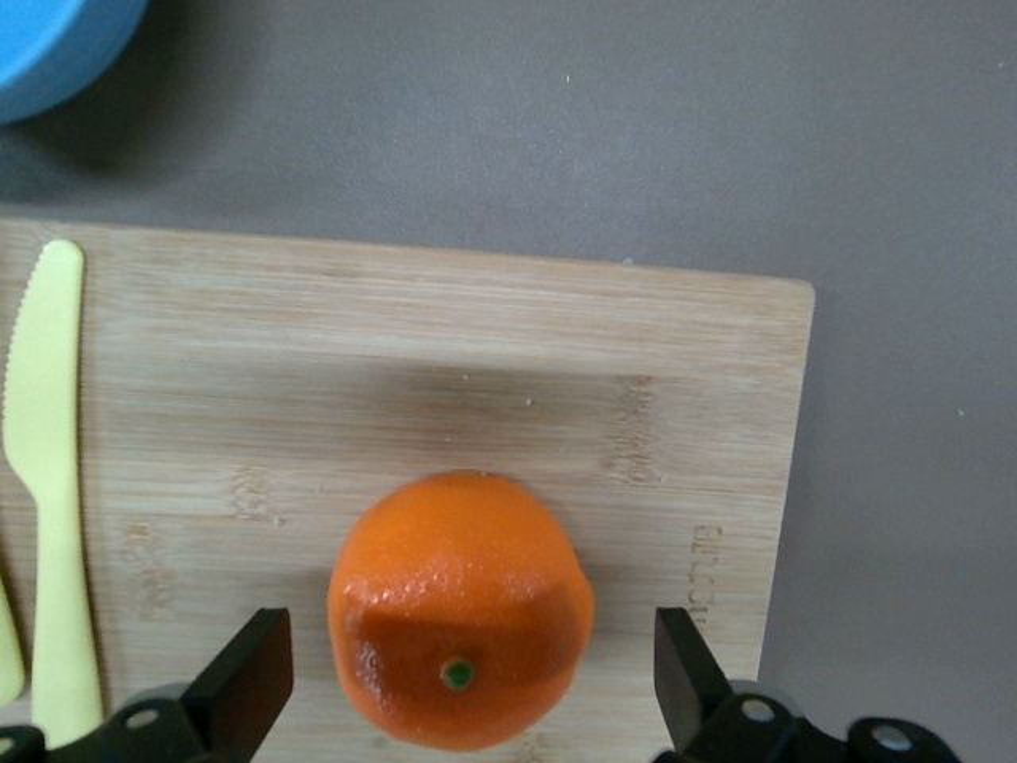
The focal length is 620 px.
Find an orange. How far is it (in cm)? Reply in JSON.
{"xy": [460, 608], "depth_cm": 15.3}
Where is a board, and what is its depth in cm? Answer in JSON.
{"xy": [636, 399], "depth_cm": 19.9}
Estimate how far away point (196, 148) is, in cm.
19.3
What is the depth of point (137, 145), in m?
0.192
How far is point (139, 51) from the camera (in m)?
0.188
